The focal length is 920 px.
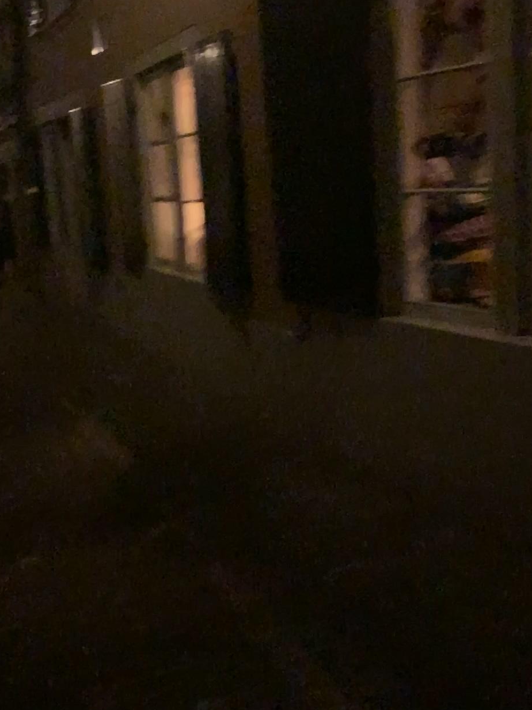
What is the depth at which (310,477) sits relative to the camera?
4.38m

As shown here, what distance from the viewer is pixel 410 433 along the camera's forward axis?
12.8 feet

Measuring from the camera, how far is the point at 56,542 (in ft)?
13.0

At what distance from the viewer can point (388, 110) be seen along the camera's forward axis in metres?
3.81

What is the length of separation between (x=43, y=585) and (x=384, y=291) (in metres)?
1.83

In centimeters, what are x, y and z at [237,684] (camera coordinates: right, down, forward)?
(-8, 96, 280)

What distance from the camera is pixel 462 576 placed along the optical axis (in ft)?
10.8

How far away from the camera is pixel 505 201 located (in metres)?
3.29

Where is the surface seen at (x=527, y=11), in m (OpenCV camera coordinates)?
(0.91, -1.20, 3.14)

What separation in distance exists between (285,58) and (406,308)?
4.23 ft

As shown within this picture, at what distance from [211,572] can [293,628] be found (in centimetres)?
55

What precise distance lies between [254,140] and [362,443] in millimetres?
1623

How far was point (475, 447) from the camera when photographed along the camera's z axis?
3.58 metres

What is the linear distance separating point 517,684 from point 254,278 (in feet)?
8.88

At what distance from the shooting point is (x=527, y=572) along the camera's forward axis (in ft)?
10.7

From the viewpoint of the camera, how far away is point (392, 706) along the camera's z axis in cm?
262

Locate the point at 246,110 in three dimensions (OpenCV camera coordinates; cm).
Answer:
(-10, -126, 467)
